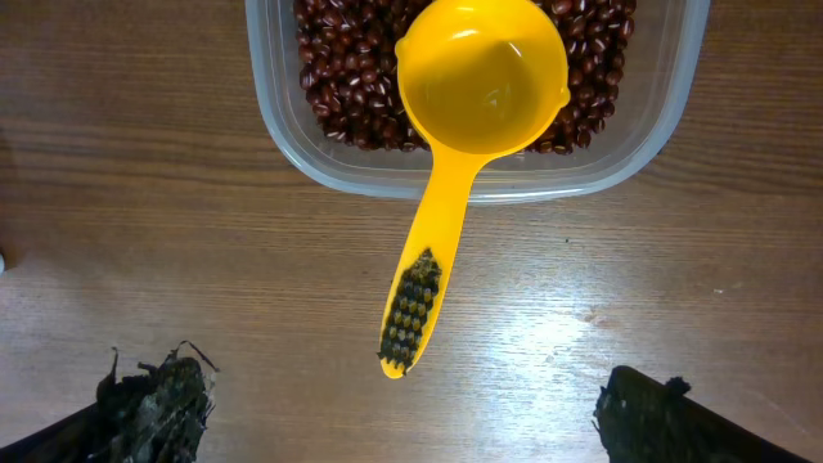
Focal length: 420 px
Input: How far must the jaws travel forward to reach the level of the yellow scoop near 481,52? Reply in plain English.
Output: Around 10.3 cm to go.
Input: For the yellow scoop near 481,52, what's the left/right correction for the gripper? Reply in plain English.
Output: 2.8 cm to the right to line up with the yellow scoop near 481,52.
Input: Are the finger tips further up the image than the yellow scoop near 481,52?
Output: No.
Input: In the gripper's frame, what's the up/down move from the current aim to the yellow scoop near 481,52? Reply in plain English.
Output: Jog 6.7 cm up.
